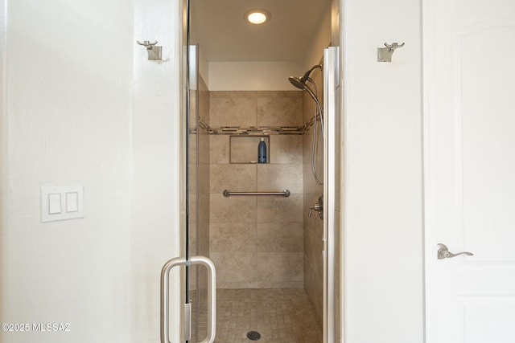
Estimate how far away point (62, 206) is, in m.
0.810
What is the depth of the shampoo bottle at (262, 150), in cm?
257.4
